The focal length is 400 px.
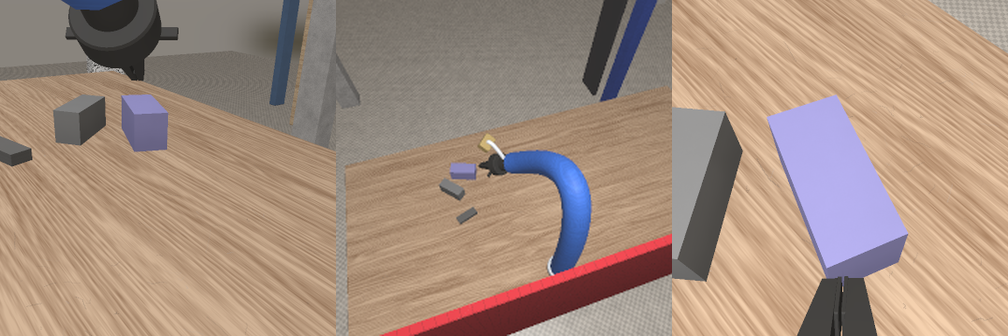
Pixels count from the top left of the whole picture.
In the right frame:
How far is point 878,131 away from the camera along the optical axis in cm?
30.1

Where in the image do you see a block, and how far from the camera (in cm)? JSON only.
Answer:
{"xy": [838, 190], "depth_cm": 21.9}

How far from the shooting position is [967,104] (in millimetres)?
311

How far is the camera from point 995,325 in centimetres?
23.1

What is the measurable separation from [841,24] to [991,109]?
0.153 m

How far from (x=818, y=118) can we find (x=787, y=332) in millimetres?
127

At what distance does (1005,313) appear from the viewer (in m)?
0.233

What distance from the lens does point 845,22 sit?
0.360m

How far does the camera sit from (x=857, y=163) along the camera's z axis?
0.746 feet

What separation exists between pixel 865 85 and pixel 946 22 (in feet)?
0.352

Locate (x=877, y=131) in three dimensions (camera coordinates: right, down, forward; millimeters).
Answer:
(28, -28, 301)

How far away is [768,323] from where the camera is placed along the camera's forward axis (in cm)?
23.6

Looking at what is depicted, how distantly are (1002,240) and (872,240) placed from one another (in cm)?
10.4

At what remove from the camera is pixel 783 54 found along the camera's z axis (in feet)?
1.121

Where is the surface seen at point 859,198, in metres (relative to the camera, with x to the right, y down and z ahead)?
(0.011, 0.017, 0.216)
